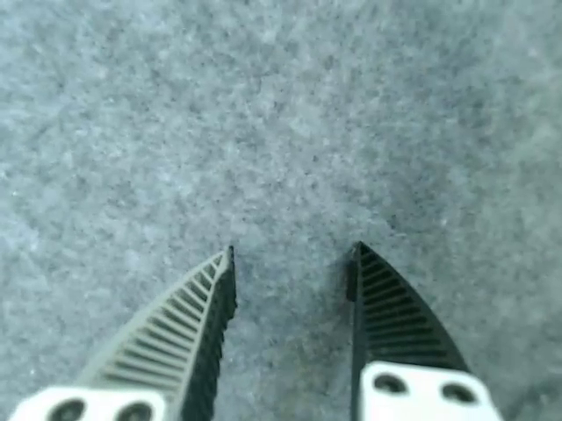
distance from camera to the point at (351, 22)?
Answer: 4.2 inches
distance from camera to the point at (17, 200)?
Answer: 4.2 inches
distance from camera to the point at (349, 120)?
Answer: 4.4 inches
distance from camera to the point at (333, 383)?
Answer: 5.1 inches
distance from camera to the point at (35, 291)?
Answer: 4.4 inches
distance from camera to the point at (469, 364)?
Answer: 5.2 inches
